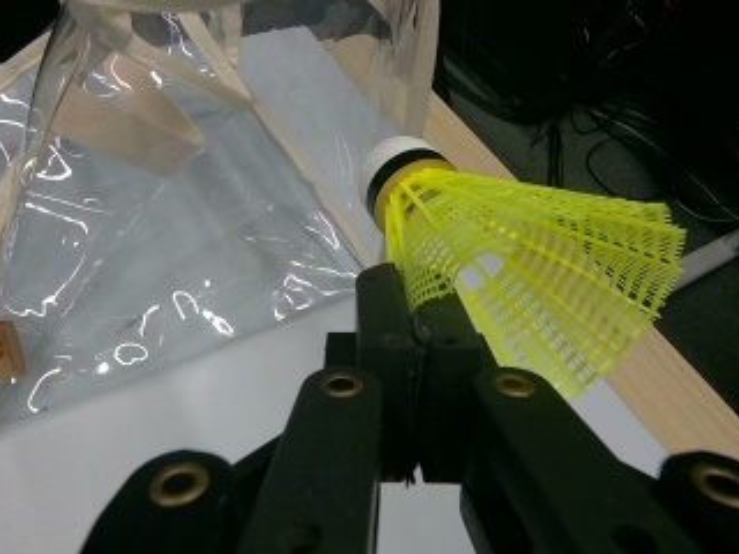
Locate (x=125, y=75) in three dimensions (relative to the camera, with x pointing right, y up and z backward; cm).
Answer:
(-12.0, 10.0, -24.4)

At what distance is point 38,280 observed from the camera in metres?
0.295

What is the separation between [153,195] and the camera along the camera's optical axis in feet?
1.138

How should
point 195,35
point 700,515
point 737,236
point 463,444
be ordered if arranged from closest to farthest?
point 700,515, point 463,444, point 195,35, point 737,236

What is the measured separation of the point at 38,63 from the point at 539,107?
1.487 metres

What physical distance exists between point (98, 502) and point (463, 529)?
0.610ft

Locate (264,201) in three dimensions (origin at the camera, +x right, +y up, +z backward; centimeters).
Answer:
(-7.7, 5.5, -36.6)

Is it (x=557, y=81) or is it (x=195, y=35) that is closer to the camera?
(x=195, y=35)

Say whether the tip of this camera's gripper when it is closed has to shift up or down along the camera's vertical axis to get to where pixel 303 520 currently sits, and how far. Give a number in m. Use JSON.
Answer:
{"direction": "down", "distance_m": 0.017}

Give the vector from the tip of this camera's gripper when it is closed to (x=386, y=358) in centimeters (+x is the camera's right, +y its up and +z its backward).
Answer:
(-0.3, -0.6, 3.5)

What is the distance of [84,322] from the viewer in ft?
0.940

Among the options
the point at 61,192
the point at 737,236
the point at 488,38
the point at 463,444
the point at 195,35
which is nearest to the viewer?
the point at 463,444

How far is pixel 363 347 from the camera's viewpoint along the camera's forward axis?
78 millimetres

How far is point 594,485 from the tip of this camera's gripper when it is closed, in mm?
64

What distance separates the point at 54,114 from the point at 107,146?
2.8cm

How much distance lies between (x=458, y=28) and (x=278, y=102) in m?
1.294

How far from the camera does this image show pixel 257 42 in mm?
474

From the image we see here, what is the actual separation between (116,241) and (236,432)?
0.490 ft

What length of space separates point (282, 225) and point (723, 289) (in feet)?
4.643

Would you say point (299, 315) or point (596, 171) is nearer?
point (299, 315)

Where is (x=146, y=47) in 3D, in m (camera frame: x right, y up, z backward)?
(-0.109, 0.112, -0.241)

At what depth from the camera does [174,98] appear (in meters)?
0.285

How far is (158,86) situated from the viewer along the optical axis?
0.255 meters

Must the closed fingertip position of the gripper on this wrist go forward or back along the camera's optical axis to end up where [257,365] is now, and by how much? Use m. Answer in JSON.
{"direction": "forward", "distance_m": 0.183}

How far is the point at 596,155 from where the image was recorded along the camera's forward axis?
1.568 m

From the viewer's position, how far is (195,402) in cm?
27.5
